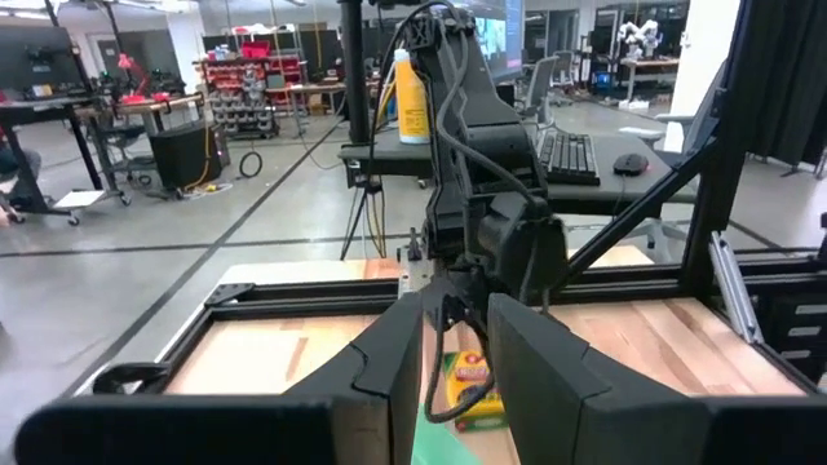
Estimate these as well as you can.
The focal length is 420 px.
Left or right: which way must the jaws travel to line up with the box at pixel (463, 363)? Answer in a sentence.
Relative to the end effector, the box at pixel (463, 363) falls on the right.
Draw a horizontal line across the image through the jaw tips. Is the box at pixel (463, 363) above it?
No.
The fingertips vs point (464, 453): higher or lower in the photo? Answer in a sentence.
In the photo, the fingertips appear higher than point (464, 453).
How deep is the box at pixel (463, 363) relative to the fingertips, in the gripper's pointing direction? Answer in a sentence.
The approach-axis offset between the TCP and the box at pixel (463, 363) is 13.0 inches.
